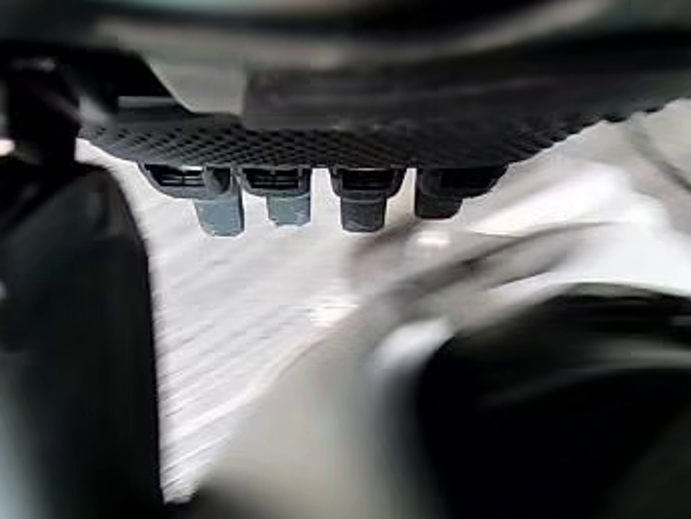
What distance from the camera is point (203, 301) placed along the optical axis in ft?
2.312

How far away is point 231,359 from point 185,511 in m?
0.651

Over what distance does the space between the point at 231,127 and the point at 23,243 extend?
0.028m

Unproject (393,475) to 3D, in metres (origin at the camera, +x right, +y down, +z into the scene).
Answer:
(0.006, 0.029, 0.078)

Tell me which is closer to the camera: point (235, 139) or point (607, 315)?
point (235, 139)

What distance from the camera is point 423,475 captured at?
7.8 cm

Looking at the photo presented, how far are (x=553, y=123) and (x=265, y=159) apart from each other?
0.114ft

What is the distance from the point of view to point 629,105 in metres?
0.067

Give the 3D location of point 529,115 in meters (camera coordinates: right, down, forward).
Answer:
(0.019, -0.015, 0.066)

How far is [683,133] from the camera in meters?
0.646

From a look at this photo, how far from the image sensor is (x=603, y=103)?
0.210ft

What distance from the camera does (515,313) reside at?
0.176 m

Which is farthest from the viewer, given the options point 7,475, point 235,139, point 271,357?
point 271,357

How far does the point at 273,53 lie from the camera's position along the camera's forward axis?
5.4 centimetres

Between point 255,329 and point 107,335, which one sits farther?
point 255,329

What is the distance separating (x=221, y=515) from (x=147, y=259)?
0.032 m

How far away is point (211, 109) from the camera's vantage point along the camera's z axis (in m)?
0.064

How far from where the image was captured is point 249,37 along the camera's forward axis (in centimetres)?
5.2

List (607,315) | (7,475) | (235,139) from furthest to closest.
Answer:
(607,315), (235,139), (7,475)

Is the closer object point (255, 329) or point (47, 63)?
point (47, 63)

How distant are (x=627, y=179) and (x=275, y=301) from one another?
0.394 meters

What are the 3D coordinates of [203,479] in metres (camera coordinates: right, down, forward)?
(-0.019, 0.030, 0.078)
